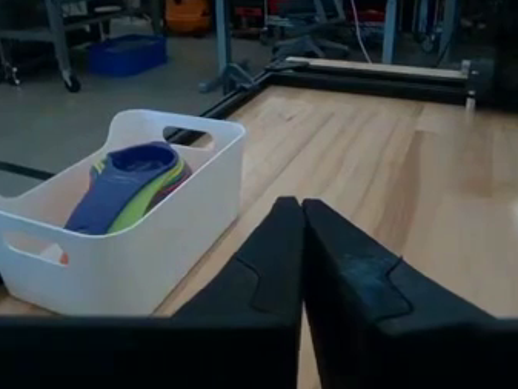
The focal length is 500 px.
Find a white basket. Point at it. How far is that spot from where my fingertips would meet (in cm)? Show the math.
Where the fingertips would meet: pixel (310, 226), depth ≈ 11.0 cm
White basket: pixel (126, 266), depth ≈ 30.7 cm
Ahead = object depth - fingertip depth = 30.7 - 11.0 = 19.7 cm
Right of the fingertips ≈ -9.5 cm
Down from the fingertips ≈ 5.9 cm
Total distance = √(ahead² + right² + down²) = √(19.7² + (-9.5)² + 5.9²) = 22.7 cm
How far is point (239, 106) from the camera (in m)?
0.74
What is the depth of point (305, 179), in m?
0.51
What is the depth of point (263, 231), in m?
0.09
